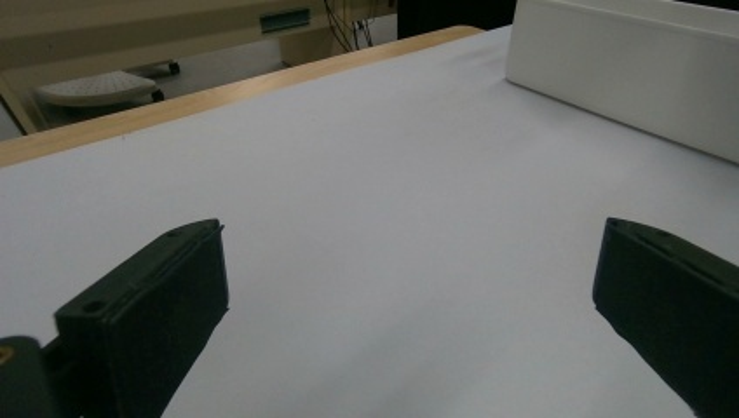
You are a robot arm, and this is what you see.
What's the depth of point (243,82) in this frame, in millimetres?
481 millimetres
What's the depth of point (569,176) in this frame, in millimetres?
307 millimetres
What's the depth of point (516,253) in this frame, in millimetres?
242 millimetres
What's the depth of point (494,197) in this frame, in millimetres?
285 millimetres
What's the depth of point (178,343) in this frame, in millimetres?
72 millimetres
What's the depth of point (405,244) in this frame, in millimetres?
247 millimetres
